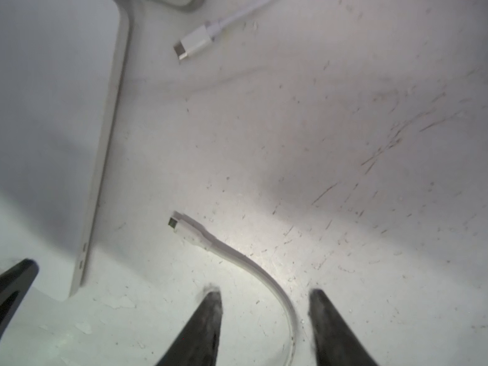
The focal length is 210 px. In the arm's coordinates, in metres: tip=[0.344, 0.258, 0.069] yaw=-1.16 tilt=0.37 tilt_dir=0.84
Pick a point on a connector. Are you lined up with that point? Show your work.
Connector: pixel (197, 39)
Spot straight below the gripper: (277, 251)
Error right in the image ≈ -0.050 m
Error up in the image ≈ 0.128 m
Image right, in the arm's axes = (cos(yaw), sin(yaw)) = (cos(-1.16), sin(-1.16)) = (0.399, -0.917)
Image up, in the arm's axes = (-sin(yaw), cos(yaw)) = (0.917, 0.399)
Move = error right × image right + error up × image up = -0.050 × (0.399, -0.917) + 0.128 × (0.917, 0.399) = (0.097, 0.097) m
Goal = tip + move = (0.344, 0.258) + (0.097, 0.097) = (0.441, 0.355) m
Length of the move = √(0.097² + 0.097²) = 0.137 m
Lined up (within 0.02 m)? 0.137 ≥ 0.02, so no
